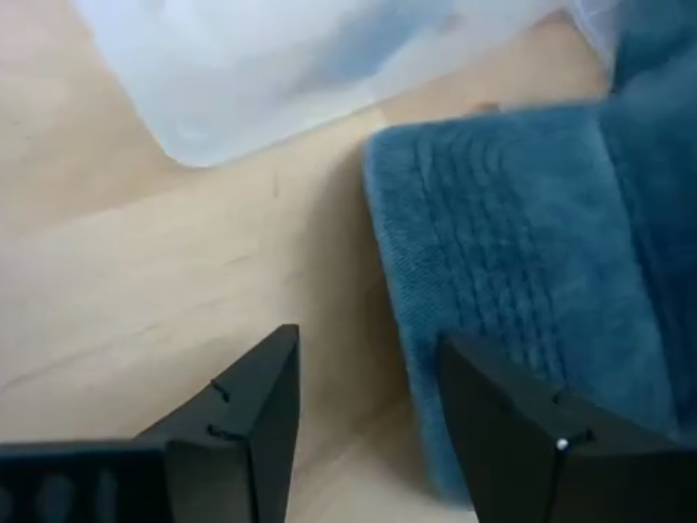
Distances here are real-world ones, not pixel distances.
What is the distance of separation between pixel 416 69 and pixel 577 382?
12.9 cm

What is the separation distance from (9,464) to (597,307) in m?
0.14

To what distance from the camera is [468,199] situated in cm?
12.9

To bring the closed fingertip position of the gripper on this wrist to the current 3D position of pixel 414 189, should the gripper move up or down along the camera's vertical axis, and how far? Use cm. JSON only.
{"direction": "up", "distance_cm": 4.0}

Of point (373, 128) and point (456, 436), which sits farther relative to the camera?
point (373, 128)

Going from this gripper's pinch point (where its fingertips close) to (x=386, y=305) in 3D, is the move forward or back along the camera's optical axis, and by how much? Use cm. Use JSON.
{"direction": "forward", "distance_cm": 3.6}

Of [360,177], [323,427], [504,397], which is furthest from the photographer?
[360,177]

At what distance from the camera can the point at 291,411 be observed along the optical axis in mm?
89

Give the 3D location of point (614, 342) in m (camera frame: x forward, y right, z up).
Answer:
(0.131, 0.073, -0.022)

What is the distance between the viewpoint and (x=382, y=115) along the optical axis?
0.17 meters

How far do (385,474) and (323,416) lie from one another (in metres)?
0.03

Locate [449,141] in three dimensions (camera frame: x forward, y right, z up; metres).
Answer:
(0.134, 0.028, 0.034)

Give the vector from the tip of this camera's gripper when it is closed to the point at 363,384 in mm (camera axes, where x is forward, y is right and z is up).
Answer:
(23, -2, -14)

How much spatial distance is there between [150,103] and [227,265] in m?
0.04

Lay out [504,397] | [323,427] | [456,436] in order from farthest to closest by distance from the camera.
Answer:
[323,427]
[456,436]
[504,397]

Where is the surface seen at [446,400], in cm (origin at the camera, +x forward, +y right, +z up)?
(9.9, 2.0, -2.9)

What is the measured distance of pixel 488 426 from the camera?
81mm

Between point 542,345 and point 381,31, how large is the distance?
12.9cm

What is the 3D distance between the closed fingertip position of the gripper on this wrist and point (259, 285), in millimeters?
35

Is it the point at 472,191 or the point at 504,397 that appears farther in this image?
the point at 472,191

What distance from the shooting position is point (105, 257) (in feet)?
0.33

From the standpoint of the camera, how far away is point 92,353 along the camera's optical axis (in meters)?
0.10

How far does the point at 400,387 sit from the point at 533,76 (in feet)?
0.61

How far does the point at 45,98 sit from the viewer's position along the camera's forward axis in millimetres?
103

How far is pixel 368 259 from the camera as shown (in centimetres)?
14.6

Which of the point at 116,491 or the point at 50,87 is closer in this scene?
the point at 116,491

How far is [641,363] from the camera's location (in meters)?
0.13
